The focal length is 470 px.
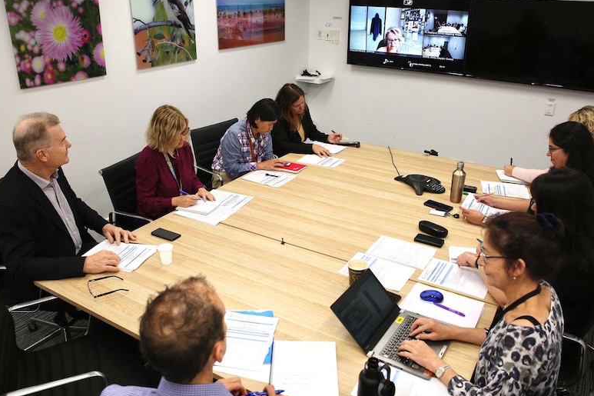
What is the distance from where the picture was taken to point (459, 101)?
543cm

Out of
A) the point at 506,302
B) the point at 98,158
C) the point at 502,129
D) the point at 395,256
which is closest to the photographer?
the point at 506,302

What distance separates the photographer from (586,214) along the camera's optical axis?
81.3 inches

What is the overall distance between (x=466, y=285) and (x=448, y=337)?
0.46 m

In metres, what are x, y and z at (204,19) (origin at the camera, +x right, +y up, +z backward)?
(-0.93, 1.77, -4.74)

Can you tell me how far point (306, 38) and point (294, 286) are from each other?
4.81 m

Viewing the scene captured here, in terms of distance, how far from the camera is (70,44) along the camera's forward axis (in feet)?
11.8

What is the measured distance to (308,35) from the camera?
6.27 metres

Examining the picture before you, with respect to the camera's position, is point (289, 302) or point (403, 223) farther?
point (403, 223)

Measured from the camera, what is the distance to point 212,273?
7.41 feet

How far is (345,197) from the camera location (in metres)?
3.17

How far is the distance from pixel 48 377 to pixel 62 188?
1113 millimetres

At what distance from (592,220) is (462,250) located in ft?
2.03

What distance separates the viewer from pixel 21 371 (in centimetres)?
202

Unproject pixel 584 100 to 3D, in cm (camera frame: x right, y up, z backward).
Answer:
(290, 98, -477)

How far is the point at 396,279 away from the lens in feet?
7.26

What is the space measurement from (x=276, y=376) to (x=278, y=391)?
9 cm

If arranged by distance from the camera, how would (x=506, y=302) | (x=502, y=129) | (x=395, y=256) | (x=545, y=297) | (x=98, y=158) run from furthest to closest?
(x=502, y=129) > (x=98, y=158) > (x=395, y=256) > (x=506, y=302) > (x=545, y=297)

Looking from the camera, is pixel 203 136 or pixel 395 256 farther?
pixel 203 136

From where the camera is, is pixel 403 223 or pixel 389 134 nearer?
pixel 403 223

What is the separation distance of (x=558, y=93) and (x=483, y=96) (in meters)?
0.73

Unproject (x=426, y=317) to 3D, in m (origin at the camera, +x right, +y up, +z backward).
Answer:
(0.54, -0.49, -1.95)

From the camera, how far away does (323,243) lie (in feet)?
8.40
